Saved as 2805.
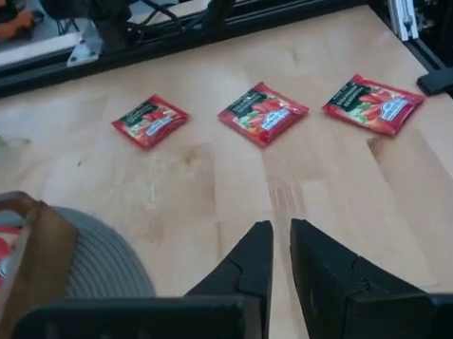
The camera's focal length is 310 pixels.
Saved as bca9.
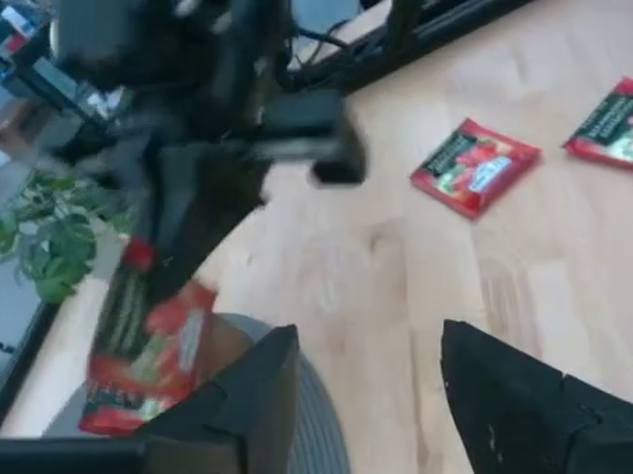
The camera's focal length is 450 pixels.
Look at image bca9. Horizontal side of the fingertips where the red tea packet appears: left
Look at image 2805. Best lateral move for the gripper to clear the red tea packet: left.
